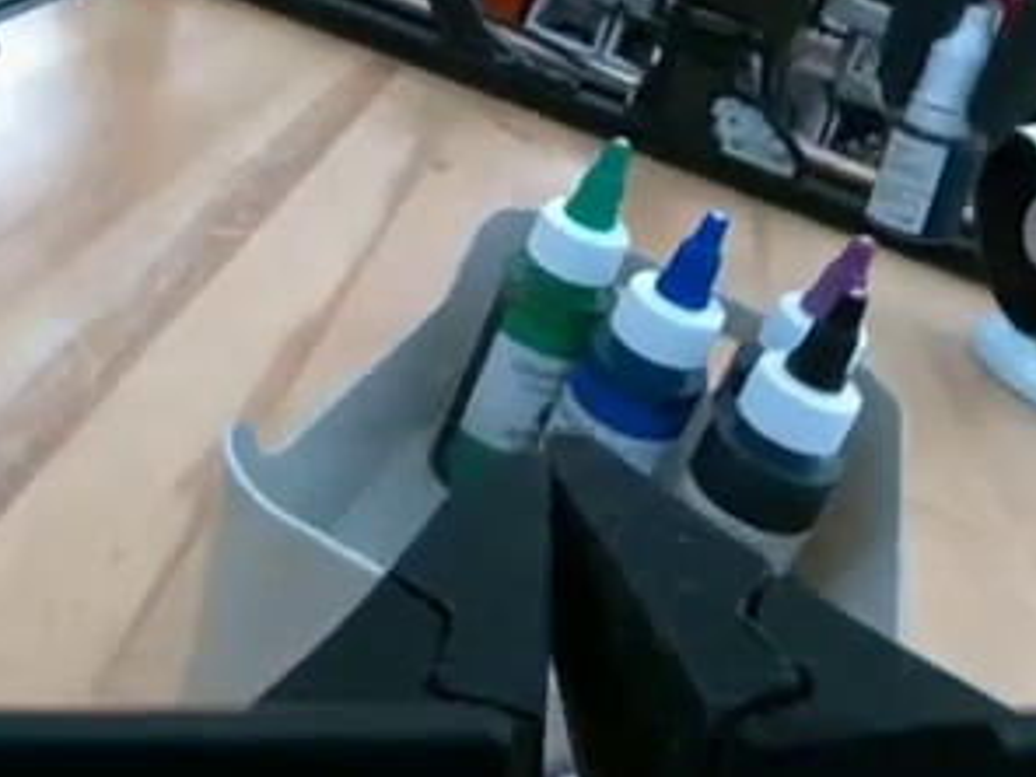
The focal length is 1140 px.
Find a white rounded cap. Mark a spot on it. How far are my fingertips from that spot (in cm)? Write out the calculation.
Where the fingertips would meet: at (543, 475), depth ≈ 10.9 cm
White rounded cap: at (579, 253), depth ≈ 31.4 cm
Forward = object depth - fingertip depth = 31.4 - 10.9 = 20.5 cm
Right of the fingertips ≈ 3.0 cm
Down from the fingertips ≈ -2.6 cm
Distance = √(forward² + right² + down²) = √(20.5² + 3.0² + (-2.6)²) = 20.9 cm
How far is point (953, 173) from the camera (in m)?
0.235
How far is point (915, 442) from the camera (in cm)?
49.7
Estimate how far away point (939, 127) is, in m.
0.233
